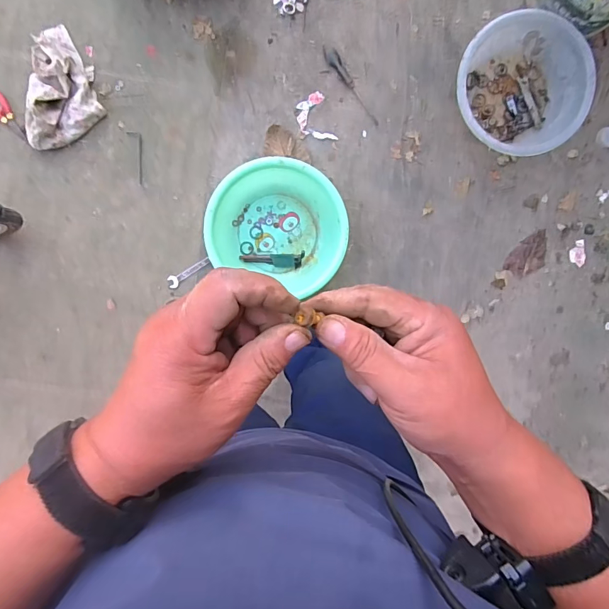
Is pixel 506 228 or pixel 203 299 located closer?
pixel 203 299

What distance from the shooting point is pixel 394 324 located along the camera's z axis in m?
0.240

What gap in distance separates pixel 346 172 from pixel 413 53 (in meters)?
0.346

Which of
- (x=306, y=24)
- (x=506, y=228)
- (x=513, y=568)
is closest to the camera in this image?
(x=513, y=568)

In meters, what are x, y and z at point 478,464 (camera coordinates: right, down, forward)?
(0.098, 0.090, 0.232)

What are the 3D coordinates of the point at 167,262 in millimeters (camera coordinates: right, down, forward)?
(-384, -119, 1155)

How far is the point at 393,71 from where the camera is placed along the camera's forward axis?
3.590 ft

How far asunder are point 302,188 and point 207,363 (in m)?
0.980

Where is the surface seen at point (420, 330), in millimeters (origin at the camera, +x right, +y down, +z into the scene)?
(65, 15, 233)

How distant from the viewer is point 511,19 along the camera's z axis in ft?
3.276

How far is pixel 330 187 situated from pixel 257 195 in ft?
0.725

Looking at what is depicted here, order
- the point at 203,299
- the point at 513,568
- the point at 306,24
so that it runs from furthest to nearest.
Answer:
1. the point at 306,24
2. the point at 513,568
3. the point at 203,299

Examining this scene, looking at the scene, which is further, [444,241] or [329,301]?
[444,241]

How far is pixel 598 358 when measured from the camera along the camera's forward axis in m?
1.239

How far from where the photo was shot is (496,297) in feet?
3.970

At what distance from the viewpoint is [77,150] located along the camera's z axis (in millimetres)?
1064

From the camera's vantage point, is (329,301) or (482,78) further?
(482,78)

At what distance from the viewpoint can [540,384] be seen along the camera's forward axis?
4.069ft

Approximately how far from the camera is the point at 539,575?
0.232 meters

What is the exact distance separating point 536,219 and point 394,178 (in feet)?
1.399

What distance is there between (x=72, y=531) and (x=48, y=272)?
110.6 cm

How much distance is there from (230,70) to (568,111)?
878 millimetres

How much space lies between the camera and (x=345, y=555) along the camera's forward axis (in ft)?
0.697
